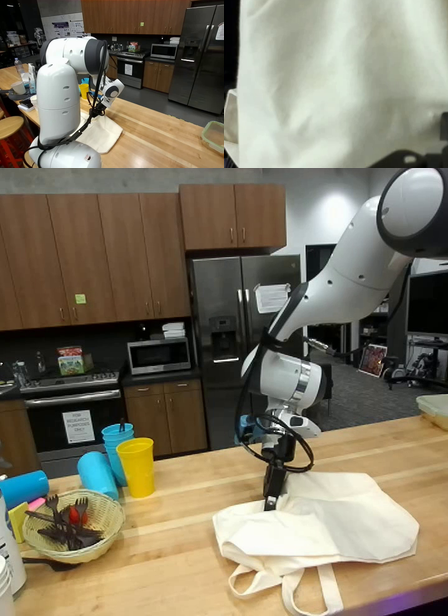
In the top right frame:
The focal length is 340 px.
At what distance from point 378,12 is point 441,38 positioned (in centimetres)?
4.2

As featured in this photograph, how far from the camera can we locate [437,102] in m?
0.158

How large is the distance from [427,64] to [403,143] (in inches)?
1.61

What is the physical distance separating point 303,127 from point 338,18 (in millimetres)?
63

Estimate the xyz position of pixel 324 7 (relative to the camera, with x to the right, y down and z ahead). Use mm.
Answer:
(-6, -44, 200)

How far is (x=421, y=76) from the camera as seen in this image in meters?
0.163

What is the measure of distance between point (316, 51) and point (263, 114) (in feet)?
0.164

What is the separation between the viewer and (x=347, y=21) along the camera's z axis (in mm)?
184

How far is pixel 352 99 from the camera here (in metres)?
0.173

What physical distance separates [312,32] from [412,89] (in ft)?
0.233

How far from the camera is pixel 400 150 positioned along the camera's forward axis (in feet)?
0.388

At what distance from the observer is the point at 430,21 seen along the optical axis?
0.496 feet

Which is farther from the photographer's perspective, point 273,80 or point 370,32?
point 273,80

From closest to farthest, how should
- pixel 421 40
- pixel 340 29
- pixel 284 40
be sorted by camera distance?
pixel 421 40 < pixel 340 29 < pixel 284 40

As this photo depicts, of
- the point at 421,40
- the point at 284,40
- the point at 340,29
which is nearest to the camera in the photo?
the point at 421,40

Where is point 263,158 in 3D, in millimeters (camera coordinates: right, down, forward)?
(-41, 44, 209)

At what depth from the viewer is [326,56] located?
0.640ft

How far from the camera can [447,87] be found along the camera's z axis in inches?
5.79

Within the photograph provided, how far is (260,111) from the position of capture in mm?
216

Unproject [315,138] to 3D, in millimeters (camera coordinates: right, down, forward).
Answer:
(-11, 30, 186)

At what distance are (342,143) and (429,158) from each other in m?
0.056

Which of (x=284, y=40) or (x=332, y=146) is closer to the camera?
(x=332, y=146)

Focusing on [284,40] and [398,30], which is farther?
[284,40]
